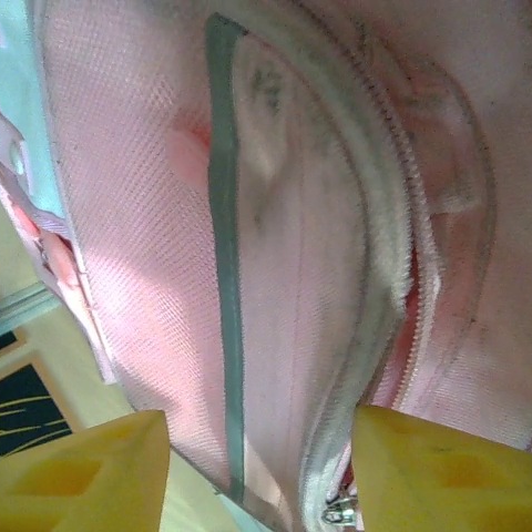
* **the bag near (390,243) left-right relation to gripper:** right
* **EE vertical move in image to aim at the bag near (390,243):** up
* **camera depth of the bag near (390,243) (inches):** 3.0
